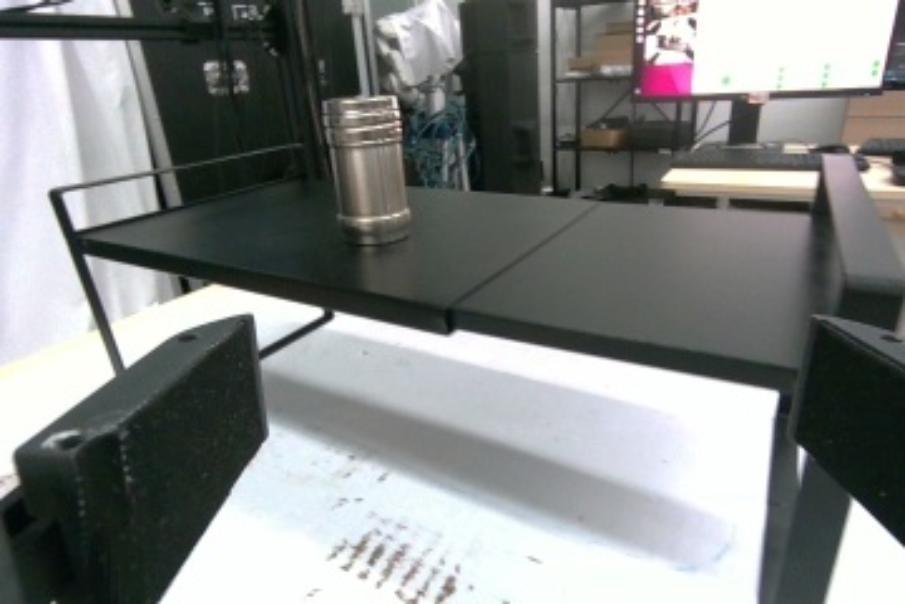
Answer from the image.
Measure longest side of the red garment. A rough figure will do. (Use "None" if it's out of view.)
None
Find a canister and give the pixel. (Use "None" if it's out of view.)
(365, 169)
